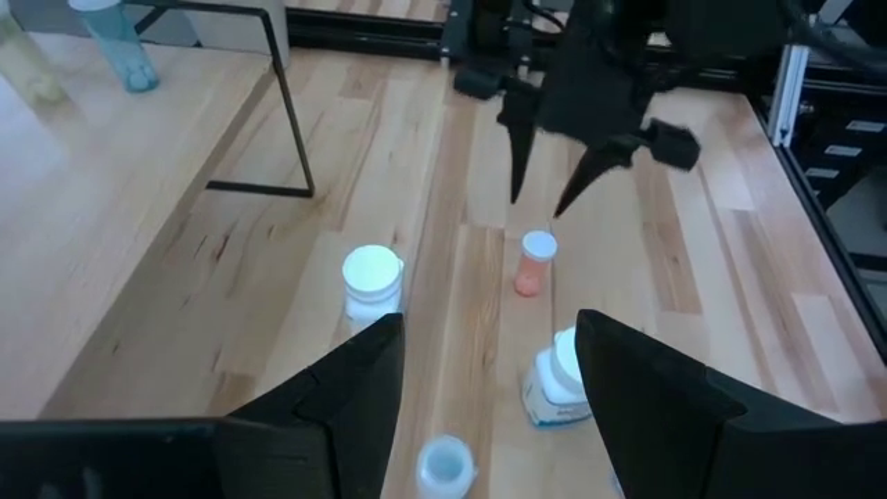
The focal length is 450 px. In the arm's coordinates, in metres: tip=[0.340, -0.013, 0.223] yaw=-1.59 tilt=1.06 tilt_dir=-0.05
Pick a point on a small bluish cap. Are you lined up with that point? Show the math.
Small bluish cap: pixel (444, 462)
Where the gripper would land if lowered straight down: below the picture
Offset right in the picture: about -0.001 m
Offset up in the picture: about 0.018 m
Picture right, in the arm's axes = (cos(yaw), sin(yaw)) = (cos(-1.59), sin(-1.59)) = (-0.019, -1.000)
Picture up, in the arm's axes = (-sin(yaw), cos(yaw)) = (1.000, -0.019)
Move = offset right * picture right + offset up * picture up = -0.001 * (-0.019, -1.000) + 0.018 * (1.000, -0.019) = (0.018, 0.001) m
Goal = tip + move = (0.340, -0.013) + (0.018, 0.001) = (0.358, -0.012) m
Length of the move = sqrt(0.018^2 + 0.001^2) = 0.018 m
Lined up (within 0.02 m)? 0.018 < 0.02, so yes
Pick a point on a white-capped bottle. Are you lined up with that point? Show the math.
White-capped bottle: pixel (370, 272)
Where the gripper would land if lowered straight down: below the picture
Offset right in the picture: about -0.052 m
Offset up in the picture: about 0.128 m
Picture right, in the arm's axes = (cos(yaw), sin(yaw)) = (cos(-1.59), sin(-1.59)) = (-0.019, -1.000)
Picture up, in the arm's axes = (-sin(yaw), cos(yaw)) = (1.000, -0.019)
Move = offset right * picture right + offset up * picture up = -0.052 * (-0.019, -1.000) + 0.128 * (1.000, -0.019) = (0.129, 0.050) m
Goal = tip + move = (0.340, -0.013) + (0.129, 0.050) = (0.469, 0.037) m
Length of the move = sqrt(0.129^2 + 0.050^2) = 0.138 m
Lined up (within 0.02 m)? 0.138 >= 0.02, so no
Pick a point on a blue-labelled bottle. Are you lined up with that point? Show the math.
Blue-labelled bottle: pixel (563, 377)
Where the gripper would land if lowered straight down: below the picture
Offset right in the picture: about 0.068 m
Offset up in the picture: about 0.062 m
Picture right, in the arm's axes = (cos(yaw), sin(yaw)) = (cos(-1.59), sin(-1.59)) = (-0.019, -1.000)
Picture up, in the arm's axes = (-sin(yaw), cos(yaw)) = (1.000, -0.019)
Move = offset right * picture right + offset up * picture up = 0.068 * (-0.019, -1.000) + 0.062 * (1.000, -0.019) = (0.061, -0.069) m
Goal = tip + move = (0.340, -0.013) + (0.061, -0.069) = (0.401, -0.082) m
Length of the move = sqrt(0.061^2 + (-0.069)^2) = 0.092 m
Lined up (within 0.02 m)? 0.092 >= 0.02, so no
